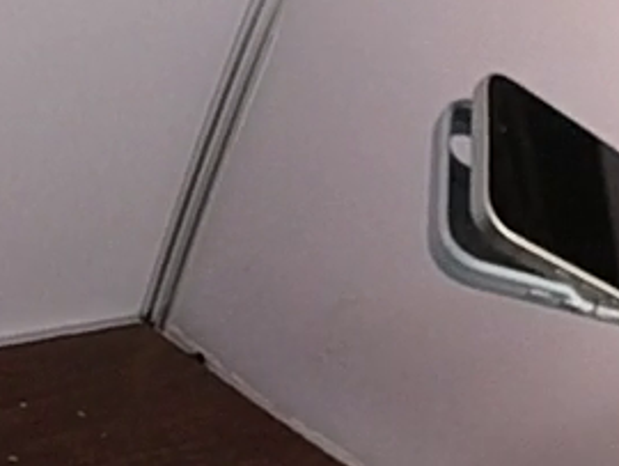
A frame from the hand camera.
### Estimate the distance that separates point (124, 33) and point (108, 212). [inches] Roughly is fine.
8 inches

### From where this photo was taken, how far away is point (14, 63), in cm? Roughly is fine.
69 centimetres

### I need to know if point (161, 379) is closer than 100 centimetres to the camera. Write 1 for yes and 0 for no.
1

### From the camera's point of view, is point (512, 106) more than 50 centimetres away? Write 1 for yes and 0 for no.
0

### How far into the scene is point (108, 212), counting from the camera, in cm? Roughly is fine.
89 centimetres

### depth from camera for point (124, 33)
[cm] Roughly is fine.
79 centimetres

